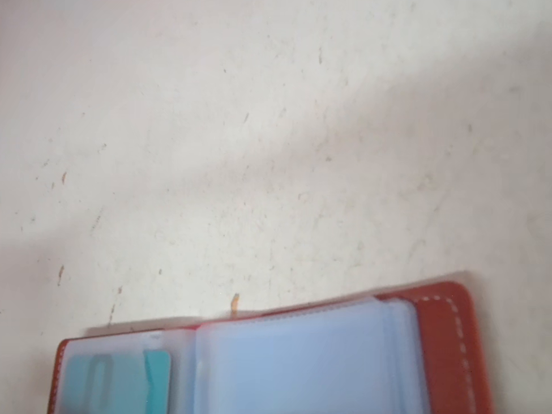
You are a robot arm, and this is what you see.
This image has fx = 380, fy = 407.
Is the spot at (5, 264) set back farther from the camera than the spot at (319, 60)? yes
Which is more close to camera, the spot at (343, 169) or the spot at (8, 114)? spot at (343, 169)
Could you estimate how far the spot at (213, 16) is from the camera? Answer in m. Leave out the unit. 0.196
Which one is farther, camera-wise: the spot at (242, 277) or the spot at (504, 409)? spot at (242, 277)
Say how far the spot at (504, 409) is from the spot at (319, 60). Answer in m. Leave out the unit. 0.115
